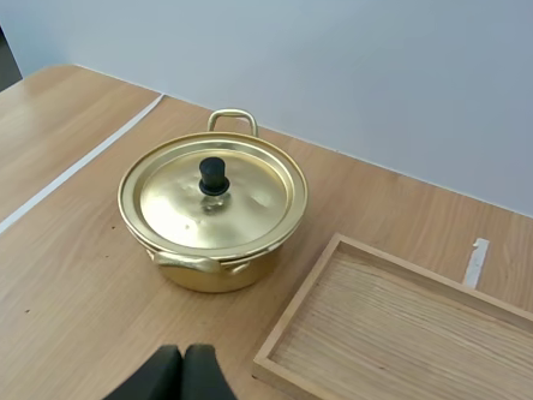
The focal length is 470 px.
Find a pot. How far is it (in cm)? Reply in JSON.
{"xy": [214, 201], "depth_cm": 41.1}
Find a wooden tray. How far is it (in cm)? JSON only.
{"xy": [493, 396], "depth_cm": 35.7}
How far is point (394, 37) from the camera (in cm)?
44.8
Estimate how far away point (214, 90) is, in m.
0.617
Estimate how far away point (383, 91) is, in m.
0.493
